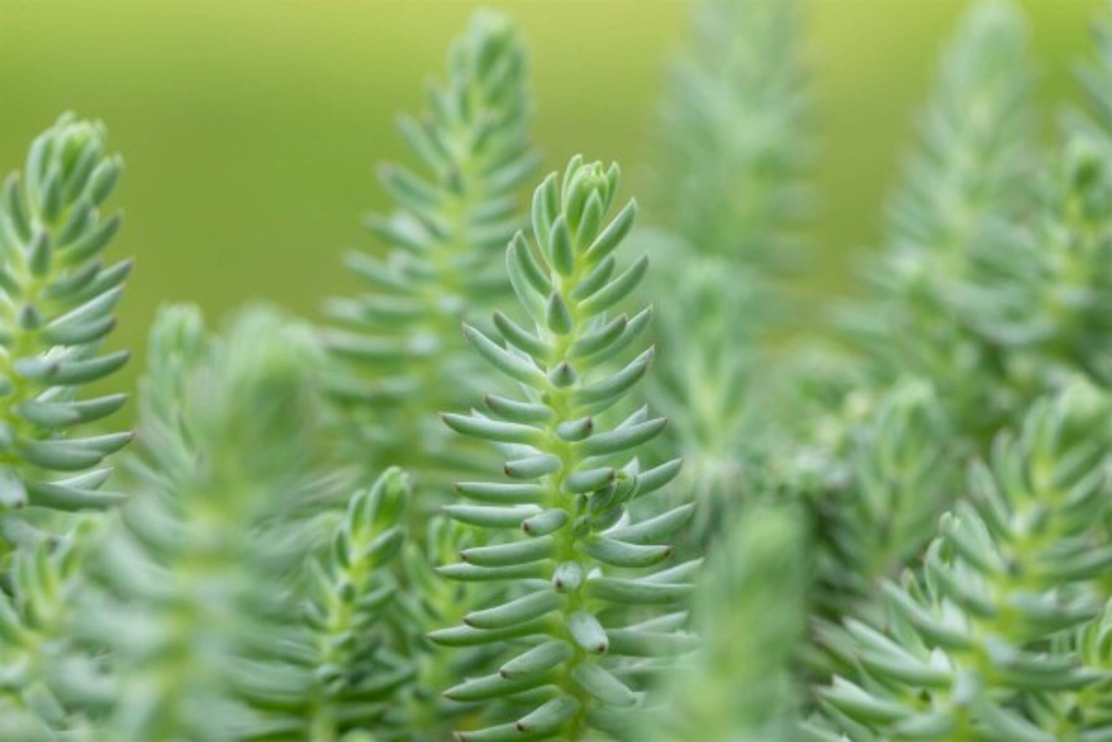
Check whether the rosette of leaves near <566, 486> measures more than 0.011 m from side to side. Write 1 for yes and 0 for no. 1
